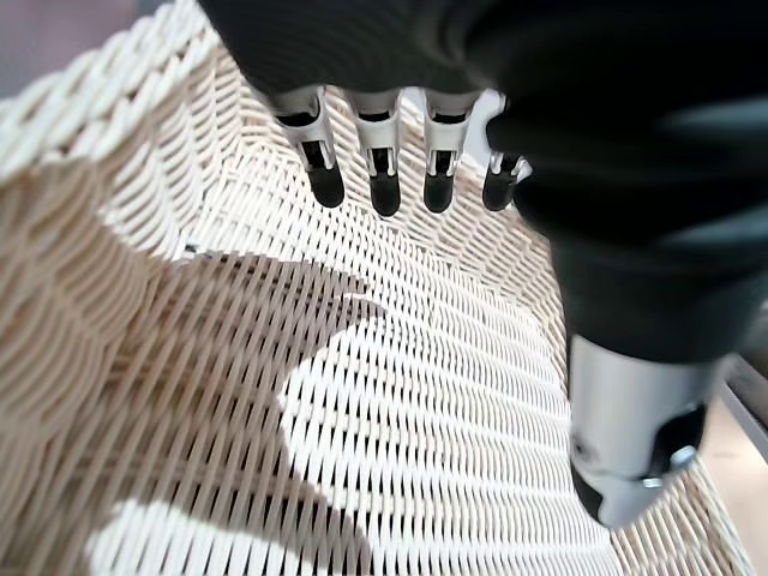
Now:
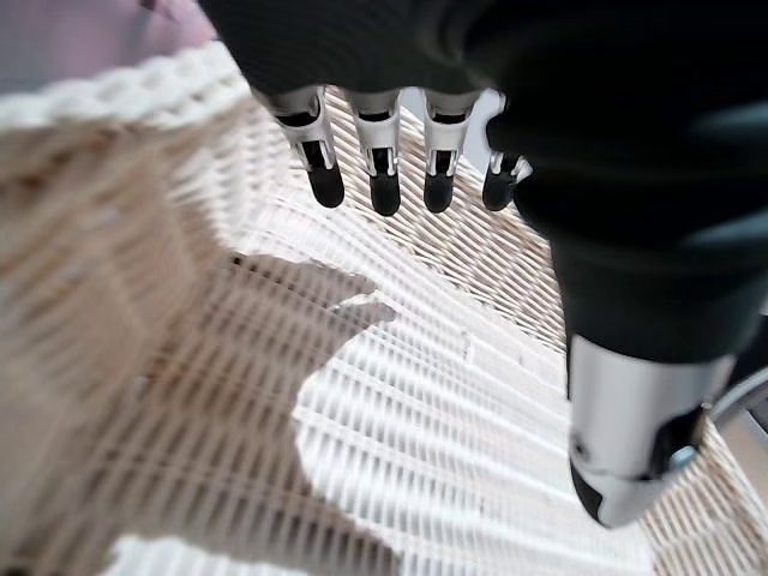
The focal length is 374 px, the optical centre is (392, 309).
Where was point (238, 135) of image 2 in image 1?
[182, 116]
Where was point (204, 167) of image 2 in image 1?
[147, 161]
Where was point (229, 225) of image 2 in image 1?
[180, 211]
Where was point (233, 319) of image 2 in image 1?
[195, 313]
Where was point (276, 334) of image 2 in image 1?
[242, 323]
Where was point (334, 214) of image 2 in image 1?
[294, 184]
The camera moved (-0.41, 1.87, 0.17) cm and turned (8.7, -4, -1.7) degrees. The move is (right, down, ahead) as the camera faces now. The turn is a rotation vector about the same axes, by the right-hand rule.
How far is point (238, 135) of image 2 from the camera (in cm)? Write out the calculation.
In image 1: (182, 116)
Lens distortion: small
With the camera's turn undone = (182, 116) rotated by (-8.7, 4, 1.7) degrees = (231, 183)
Disparity in y = 183 - 135 = 48 px
Pixels from centre = 183 - 309 = -126 px
Depth = (focal length * move down - pixels from centre * move ahead) / disparity = (374 * 1.87 - (-126) * 0.17) / 48 = (699.38 - (-21.42)) / 48 = 720.8 / 48 = 15.0 cm
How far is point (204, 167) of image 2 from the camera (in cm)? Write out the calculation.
In image 1: (147, 161)
Lens distortion: small
With the camera's turn undone = (147, 161) rotated by (-8.7, 4, 1.7) degrees = (196, 222)
Disparity in y = 222 - 167 = 55 px
Pixels from centre = 222 - 309 = -87 px
Depth = (focal length * move down - pixels from centre * move ahead) / disparity = (374 * 1.87 - (-87) * 0.17) / 55 = (699.38 - (-14.79)) / 55 = 714.17 / 55 = 13.0 cm
